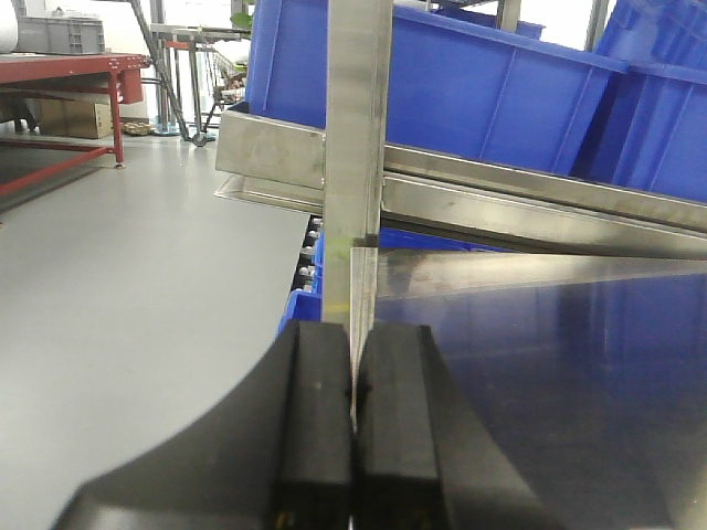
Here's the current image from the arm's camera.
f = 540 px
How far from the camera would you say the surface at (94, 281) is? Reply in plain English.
The surface at (94, 281) is at a depth of 2.066 m.

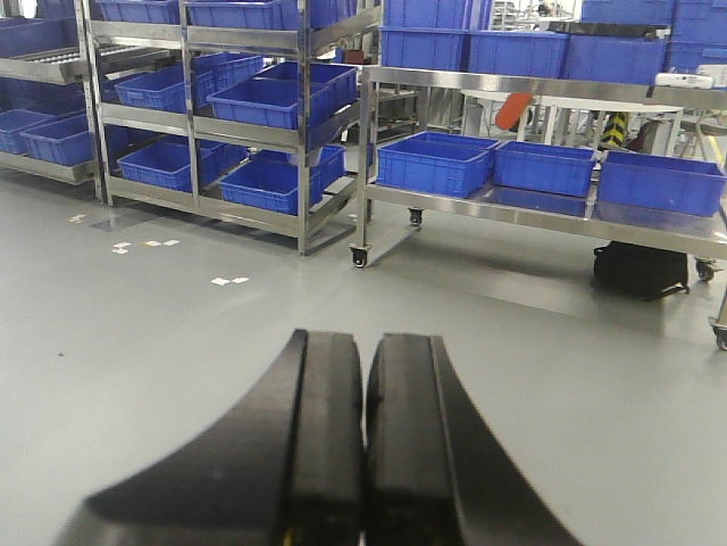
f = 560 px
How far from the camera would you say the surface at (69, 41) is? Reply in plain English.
The surface at (69, 41) is at a depth of 3.371 m.

